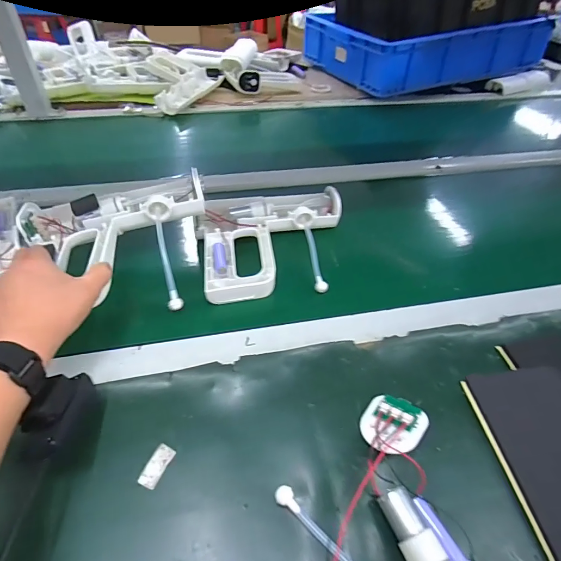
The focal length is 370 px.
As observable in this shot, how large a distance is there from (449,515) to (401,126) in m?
1.084

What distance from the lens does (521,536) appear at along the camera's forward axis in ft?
0.946

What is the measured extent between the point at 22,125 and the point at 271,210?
71.7 centimetres

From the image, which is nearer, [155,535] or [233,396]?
[155,535]

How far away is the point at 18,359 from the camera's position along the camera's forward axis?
265 mm

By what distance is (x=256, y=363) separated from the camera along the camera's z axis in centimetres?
36.9

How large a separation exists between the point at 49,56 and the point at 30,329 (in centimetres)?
142.0

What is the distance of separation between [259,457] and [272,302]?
201 mm

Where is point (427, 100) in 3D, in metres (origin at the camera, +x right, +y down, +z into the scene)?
(0.386, -0.471, 0.993)

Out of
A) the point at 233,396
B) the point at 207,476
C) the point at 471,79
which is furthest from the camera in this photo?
the point at 471,79

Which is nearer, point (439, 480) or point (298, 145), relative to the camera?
point (439, 480)

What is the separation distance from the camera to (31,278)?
312mm

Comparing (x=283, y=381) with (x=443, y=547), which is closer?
(x=443, y=547)

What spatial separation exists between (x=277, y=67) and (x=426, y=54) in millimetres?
386

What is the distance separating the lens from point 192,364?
1.221ft

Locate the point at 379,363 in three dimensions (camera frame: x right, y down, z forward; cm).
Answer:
(10.3, 8.6, 38.7)

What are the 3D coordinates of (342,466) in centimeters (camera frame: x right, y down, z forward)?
(5.2, 15.6, 31.0)

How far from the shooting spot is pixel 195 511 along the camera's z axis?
0.943 feet

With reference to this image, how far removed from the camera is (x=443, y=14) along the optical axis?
905 millimetres

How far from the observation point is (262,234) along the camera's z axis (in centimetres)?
50.4

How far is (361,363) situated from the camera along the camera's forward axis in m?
0.381

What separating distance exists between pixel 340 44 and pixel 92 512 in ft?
3.677

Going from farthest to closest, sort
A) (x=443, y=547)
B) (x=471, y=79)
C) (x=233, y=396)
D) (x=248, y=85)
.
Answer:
1. (x=471, y=79)
2. (x=248, y=85)
3. (x=233, y=396)
4. (x=443, y=547)
